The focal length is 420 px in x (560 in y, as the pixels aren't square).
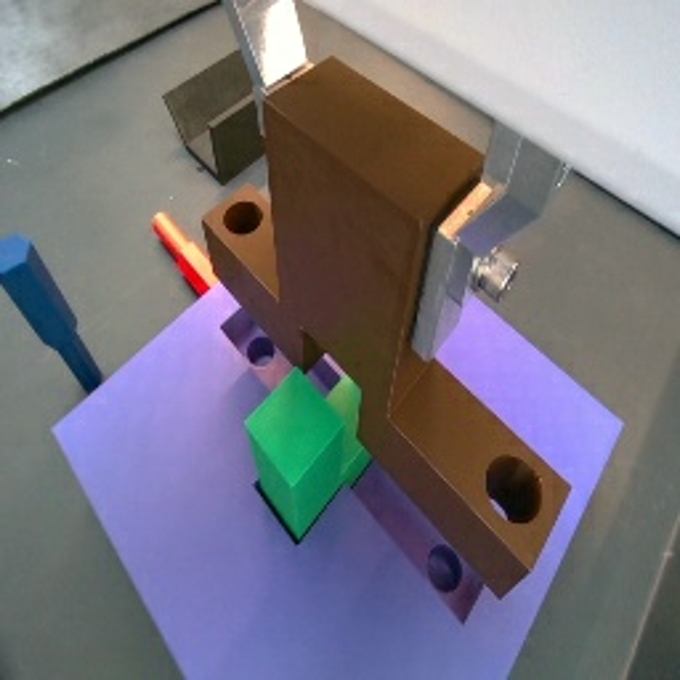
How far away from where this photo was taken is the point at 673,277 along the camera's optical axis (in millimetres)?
357

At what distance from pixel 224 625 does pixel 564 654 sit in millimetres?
188

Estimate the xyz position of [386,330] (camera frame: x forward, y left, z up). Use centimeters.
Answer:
(13.3, -1.7, 0.3)

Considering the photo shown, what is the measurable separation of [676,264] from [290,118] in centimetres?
39.7

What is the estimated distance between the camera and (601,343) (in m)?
0.325

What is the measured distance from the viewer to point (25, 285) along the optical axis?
0.229 metres

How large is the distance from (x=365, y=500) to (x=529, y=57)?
20.1 cm

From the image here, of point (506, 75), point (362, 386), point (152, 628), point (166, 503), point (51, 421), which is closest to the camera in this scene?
point (506, 75)

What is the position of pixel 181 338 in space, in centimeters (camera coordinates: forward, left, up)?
(25.6, 9.3, 0.2)

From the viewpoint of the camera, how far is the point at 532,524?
141 millimetres

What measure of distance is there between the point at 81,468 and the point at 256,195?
14.3 centimetres

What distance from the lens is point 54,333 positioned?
0.256 metres

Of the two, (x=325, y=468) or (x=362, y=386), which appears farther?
(x=325, y=468)

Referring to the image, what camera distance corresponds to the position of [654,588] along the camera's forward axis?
0.813ft

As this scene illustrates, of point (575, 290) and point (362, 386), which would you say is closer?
point (362, 386)

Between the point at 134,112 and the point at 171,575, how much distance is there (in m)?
0.398

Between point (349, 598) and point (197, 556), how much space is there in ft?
0.244

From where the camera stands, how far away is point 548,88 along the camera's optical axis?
0.204 ft

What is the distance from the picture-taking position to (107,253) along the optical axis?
0.360 metres

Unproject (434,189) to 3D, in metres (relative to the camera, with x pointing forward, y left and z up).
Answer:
(0.109, -0.027, 0.030)

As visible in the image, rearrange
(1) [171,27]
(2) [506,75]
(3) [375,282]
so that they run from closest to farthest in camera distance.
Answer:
1. (2) [506,75]
2. (3) [375,282]
3. (1) [171,27]

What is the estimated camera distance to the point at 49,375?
306 mm

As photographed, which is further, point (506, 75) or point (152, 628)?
point (152, 628)
